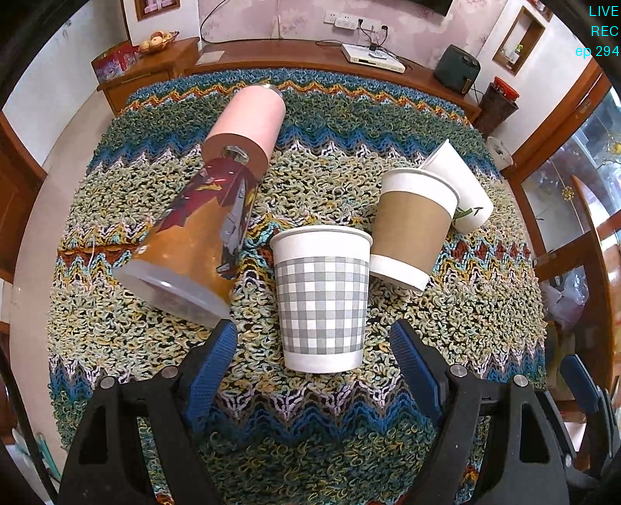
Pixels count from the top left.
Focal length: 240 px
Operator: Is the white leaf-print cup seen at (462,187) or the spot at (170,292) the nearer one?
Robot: The spot at (170,292)
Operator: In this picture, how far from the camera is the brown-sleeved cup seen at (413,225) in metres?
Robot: Roughly 0.157 m
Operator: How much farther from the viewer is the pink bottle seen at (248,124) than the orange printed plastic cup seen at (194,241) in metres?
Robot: Roughly 0.051 m
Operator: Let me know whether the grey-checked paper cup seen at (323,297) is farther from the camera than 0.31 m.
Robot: No
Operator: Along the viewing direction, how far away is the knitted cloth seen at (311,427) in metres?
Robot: Roughly 0.157 m
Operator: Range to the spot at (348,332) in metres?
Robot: Roughly 0.132 m
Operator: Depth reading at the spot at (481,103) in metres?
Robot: Roughly 1.043 m
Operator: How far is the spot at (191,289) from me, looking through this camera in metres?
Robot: Roughly 0.109 m
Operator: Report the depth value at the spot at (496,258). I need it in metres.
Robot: Roughly 0.233 m
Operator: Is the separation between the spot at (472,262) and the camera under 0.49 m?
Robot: Yes
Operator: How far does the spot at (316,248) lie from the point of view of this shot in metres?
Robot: Roughly 0.135 m
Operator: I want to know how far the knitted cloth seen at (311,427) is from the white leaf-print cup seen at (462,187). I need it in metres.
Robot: Roughly 0.252 m
